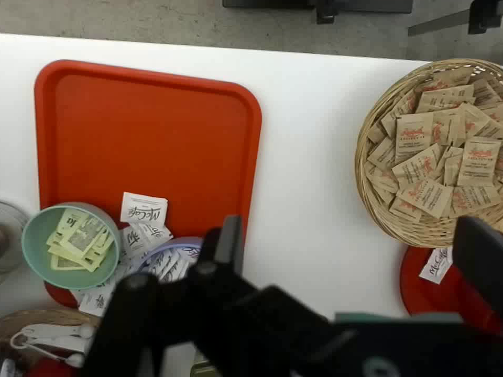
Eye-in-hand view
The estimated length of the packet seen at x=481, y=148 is 6.2cm.
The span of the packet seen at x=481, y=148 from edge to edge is 4.0cm.
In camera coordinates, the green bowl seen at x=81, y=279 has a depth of 52.2cm.
